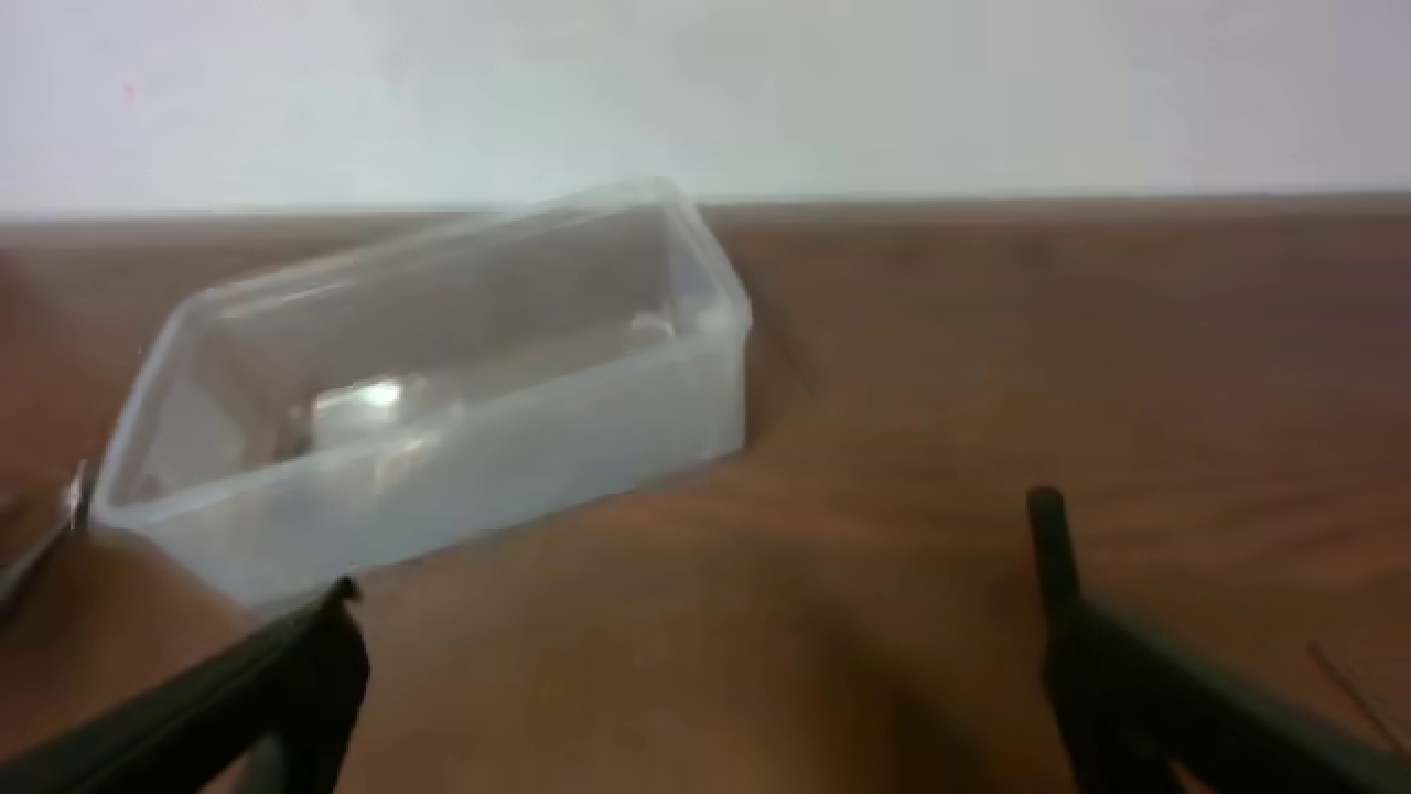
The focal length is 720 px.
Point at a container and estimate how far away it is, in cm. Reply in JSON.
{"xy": [448, 382], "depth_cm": 49.5}
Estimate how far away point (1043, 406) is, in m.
0.417
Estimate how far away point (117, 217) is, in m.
0.784
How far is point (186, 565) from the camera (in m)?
0.339
